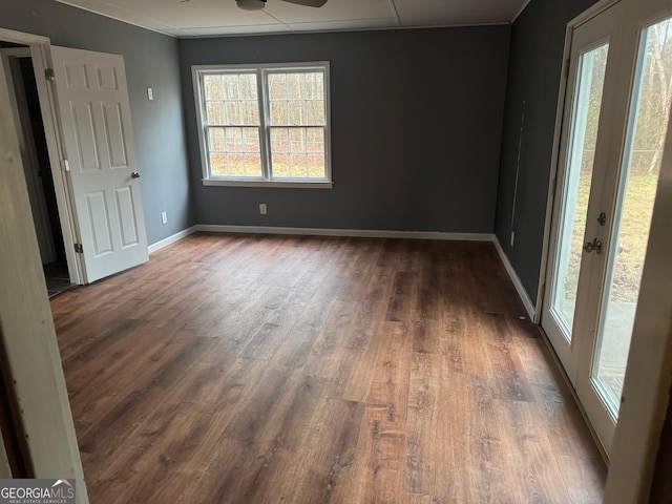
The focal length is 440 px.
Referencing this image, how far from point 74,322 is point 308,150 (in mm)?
3444

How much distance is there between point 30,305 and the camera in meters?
0.58

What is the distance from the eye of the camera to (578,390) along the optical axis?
7.82 ft

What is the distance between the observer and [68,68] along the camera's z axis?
12.6 feet

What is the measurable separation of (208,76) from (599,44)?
15.7ft

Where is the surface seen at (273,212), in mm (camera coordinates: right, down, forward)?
(-860, -542, 6059)

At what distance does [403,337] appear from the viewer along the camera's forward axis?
10.2ft

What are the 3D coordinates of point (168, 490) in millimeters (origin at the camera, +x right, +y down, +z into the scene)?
(-697, 994, 1831)

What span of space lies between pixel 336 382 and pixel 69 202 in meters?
3.08

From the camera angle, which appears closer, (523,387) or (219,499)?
(219,499)

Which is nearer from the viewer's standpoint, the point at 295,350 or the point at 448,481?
the point at 448,481

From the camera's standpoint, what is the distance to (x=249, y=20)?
4.66 meters

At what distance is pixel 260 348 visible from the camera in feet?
9.86

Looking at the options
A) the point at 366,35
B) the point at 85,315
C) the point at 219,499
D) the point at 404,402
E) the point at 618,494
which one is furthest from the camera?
the point at 366,35

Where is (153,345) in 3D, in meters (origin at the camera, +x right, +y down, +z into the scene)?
(-1.26, 0.65, 3.05)

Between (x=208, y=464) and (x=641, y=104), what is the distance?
2408 mm

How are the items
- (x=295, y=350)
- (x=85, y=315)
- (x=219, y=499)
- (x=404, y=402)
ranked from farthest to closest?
1. (x=85, y=315)
2. (x=295, y=350)
3. (x=404, y=402)
4. (x=219, y=499)

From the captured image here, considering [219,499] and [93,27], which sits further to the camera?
[93,27]

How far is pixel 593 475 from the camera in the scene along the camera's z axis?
1.86 m

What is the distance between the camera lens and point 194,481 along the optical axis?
6.17 ft

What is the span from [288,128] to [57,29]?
262cm

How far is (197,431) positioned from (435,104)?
449 cm

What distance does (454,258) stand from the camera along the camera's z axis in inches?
193
